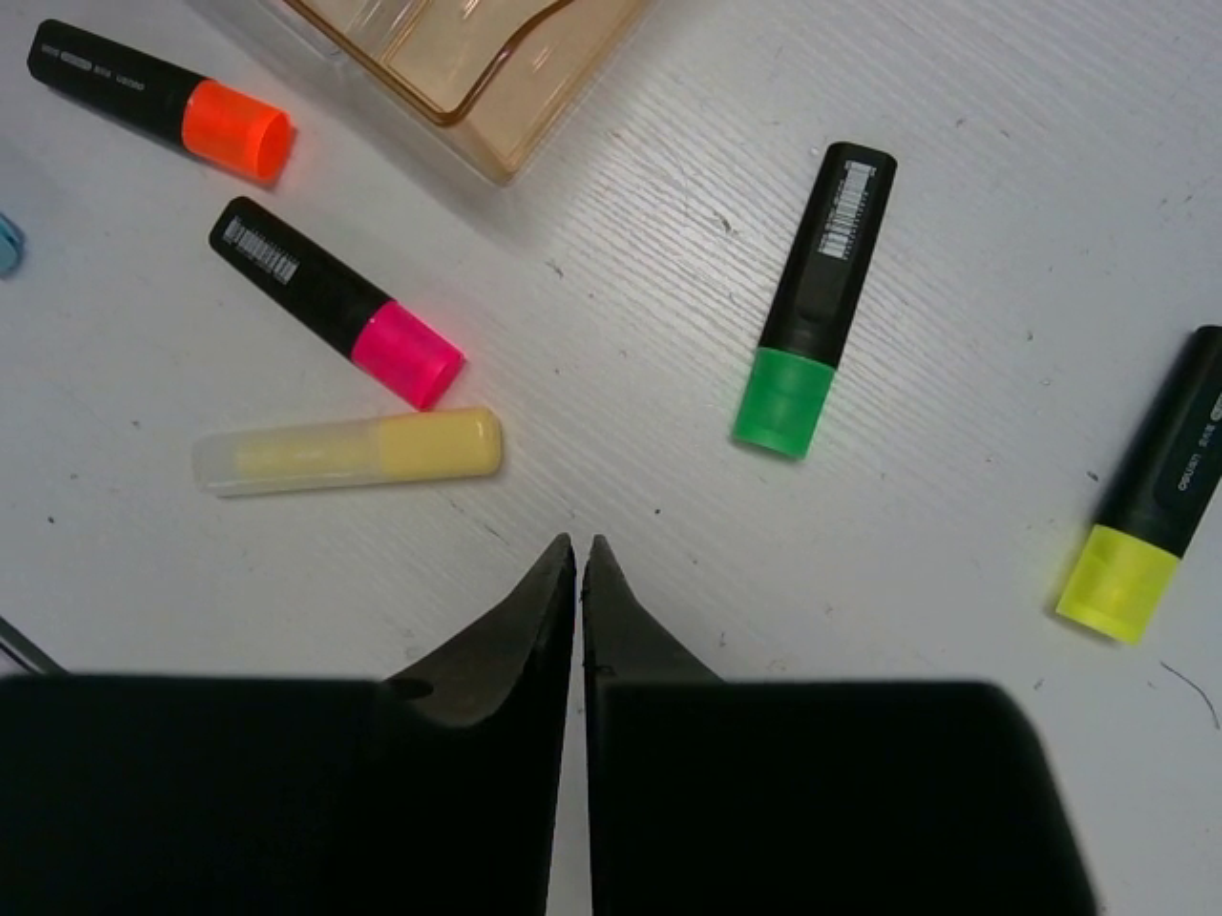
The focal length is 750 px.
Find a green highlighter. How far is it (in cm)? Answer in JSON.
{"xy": [812, 308], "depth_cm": 24.5}
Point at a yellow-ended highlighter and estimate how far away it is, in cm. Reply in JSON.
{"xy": [1150, 487], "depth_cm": 23.6}
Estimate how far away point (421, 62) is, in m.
0.272
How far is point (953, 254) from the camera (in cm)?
25.2
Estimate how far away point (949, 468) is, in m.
0.255
